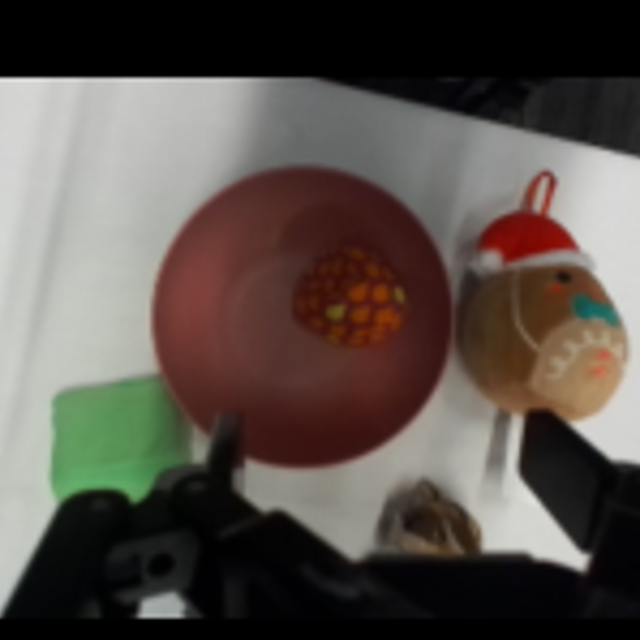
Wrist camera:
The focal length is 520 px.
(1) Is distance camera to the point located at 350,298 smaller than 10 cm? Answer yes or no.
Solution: No.
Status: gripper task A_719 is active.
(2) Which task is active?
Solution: The active task is A_719.
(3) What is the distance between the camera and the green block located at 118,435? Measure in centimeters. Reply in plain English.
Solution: Approximately 30.4 cm.
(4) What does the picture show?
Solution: A robot gripper is above a white surface holding a reddish bowl with a bumpy orange-and-red item in it, a green block, a brown festive ornament and a small brownish object.
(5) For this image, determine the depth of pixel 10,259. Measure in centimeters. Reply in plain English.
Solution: Roughly 32.3 cm.
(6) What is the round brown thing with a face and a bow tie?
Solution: It is a festive hanging ornament.
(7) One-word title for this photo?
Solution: Tabletop
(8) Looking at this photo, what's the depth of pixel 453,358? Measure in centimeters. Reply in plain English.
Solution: The depth is 37.4 cm.
